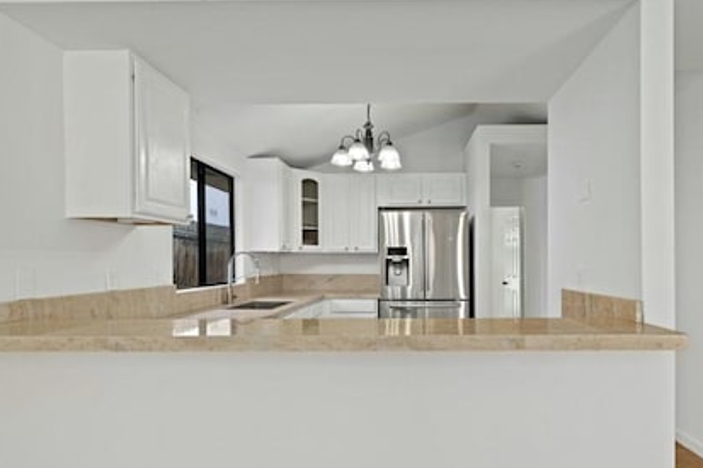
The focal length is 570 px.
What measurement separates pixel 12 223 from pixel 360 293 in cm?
392

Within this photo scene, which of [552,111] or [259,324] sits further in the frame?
[552,111]

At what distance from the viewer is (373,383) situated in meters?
1.98

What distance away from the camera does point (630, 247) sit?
199cm

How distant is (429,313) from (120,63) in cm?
361

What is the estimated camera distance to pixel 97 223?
2675 millimetres

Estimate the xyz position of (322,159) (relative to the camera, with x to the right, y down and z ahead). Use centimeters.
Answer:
(-30, -80, 630)

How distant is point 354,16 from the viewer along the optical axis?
7.01ft

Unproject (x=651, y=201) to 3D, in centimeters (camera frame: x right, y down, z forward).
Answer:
(104, -11, 189)

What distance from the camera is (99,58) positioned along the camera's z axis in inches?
98.1

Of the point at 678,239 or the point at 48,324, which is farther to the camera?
the point at 678,239

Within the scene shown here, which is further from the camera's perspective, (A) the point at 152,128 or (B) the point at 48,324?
(A) the point at 152,128

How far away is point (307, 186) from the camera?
5.93 metres

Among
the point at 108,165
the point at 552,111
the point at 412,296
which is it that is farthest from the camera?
the point at 412,296

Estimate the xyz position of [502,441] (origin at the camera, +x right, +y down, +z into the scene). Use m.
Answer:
(0.54, 0.73, 1.92)

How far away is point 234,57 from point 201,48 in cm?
14

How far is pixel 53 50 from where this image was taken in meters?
2.45

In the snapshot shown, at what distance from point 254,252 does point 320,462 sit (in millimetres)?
3563

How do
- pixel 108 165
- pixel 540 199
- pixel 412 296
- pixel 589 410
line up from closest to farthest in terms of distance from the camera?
pixel 589 410 < pixel 108 165 < pixel 412 296 < pixel 540 199

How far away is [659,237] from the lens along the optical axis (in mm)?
1886

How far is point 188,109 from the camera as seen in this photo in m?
2.98

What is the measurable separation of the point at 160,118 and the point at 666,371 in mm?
2332

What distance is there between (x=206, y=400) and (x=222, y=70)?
5.01ft
